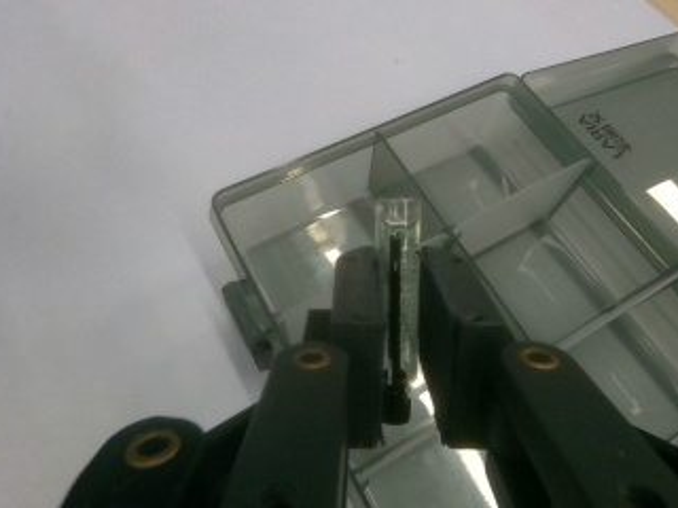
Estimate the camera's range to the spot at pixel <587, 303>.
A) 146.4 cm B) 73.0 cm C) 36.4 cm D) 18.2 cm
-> D)
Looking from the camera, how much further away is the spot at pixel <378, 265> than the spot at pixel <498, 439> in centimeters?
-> 2.1 cm.
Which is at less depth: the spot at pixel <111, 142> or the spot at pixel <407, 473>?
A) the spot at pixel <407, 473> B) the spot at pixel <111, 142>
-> A)
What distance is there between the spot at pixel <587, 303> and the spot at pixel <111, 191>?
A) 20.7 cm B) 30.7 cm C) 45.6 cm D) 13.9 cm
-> A)
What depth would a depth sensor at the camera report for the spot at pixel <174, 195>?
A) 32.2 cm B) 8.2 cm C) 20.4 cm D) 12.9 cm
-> C)
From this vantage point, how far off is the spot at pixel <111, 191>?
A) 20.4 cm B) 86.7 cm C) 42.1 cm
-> A)
